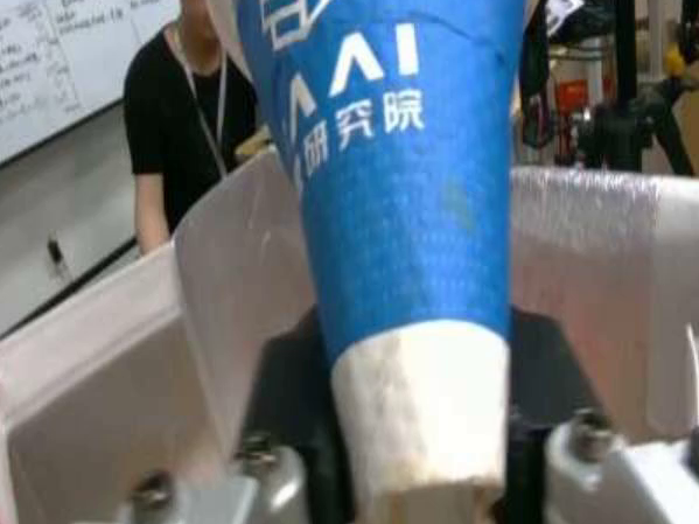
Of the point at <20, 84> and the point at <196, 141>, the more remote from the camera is the point at <20, 84>.
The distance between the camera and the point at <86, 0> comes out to 239cm.
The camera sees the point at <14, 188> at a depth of 242cm.
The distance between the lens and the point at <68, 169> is 261cm.
